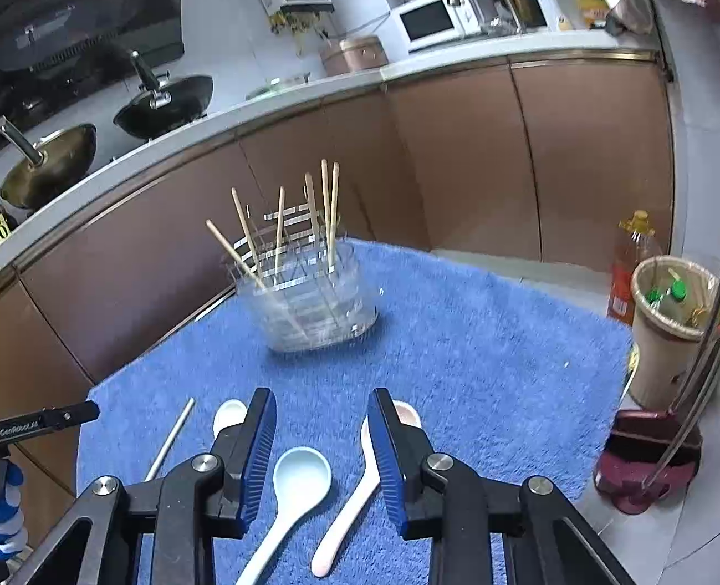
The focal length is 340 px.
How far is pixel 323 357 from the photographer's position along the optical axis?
0.385 metres

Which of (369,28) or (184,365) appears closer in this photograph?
(184,365)

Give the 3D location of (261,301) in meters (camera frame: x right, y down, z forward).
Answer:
(-0.107, 0.009, 0.362)

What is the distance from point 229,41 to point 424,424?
5.255ft

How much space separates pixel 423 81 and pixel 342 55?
56.2cm

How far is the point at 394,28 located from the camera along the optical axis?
1302 millimetres

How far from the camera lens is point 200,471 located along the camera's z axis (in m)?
0.067

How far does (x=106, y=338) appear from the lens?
1.786ft

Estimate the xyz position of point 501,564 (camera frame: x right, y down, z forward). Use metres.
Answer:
(0.097, 0.167, 0.150)

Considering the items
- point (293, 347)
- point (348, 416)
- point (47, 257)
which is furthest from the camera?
point (47, 257)

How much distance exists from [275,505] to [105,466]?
0.883 feet

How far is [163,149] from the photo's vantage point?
0.570 m

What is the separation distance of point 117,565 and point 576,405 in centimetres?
30.2

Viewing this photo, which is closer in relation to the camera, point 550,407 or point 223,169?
point 550,407

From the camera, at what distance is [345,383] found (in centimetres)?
33.9

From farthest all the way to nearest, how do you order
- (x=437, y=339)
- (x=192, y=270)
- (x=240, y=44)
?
(x=240, y=44) > (x=192, y=270) > (x=437, y=339)

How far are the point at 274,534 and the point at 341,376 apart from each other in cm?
17.9

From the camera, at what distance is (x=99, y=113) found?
2.700ft

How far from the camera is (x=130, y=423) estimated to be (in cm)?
36.6

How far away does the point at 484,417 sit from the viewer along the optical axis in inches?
10.12

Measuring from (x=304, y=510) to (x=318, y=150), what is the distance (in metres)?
0.862

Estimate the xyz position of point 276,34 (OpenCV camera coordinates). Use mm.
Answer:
(-355, -1250, 1255)
